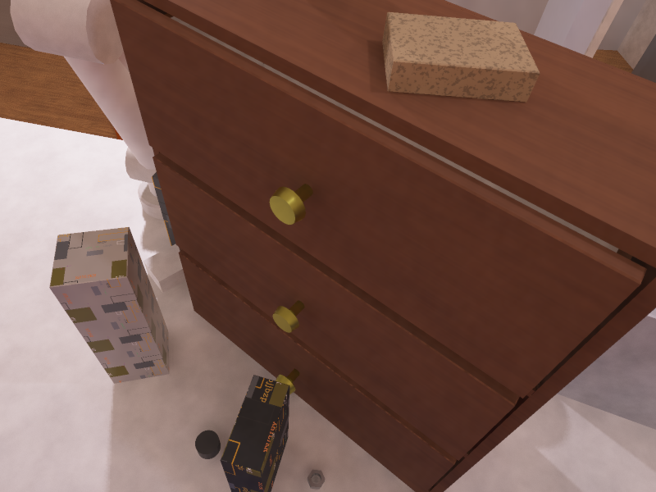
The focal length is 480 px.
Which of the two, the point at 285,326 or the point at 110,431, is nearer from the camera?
the point at 285,326

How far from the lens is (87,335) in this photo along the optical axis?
1.788 ft

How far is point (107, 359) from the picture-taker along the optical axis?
59.5 centimetres

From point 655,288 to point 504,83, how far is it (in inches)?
5.42

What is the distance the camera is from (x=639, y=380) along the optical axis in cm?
60.2

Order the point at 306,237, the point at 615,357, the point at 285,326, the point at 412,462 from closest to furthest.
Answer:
the point at 306,237, the point at 285,326, the point at 412,462, the point at 615,357

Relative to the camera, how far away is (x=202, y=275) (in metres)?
0.60

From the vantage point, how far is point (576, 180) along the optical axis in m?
0.25

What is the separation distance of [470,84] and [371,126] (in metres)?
0.06

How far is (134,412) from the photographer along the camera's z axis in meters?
0.63

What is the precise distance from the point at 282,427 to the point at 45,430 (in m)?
0.32

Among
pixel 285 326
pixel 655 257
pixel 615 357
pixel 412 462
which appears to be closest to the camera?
pixel 655 257

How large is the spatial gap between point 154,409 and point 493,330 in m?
0.49

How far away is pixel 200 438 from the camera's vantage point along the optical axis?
59.2 cm

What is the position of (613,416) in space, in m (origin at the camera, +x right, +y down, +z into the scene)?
(0.404, 0.240, 0.673)

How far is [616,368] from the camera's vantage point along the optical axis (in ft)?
1.97

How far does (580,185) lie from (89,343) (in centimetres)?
53.5

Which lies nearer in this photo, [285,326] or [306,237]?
[306,237]

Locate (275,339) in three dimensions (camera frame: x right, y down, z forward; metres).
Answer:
(-0.062, 0.111, 0.569)

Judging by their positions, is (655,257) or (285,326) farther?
(285,326)

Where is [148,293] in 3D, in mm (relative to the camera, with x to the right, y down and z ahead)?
(-221, 58, 587)

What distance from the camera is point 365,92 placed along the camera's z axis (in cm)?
28.5

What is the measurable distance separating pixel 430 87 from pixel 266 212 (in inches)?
7.02
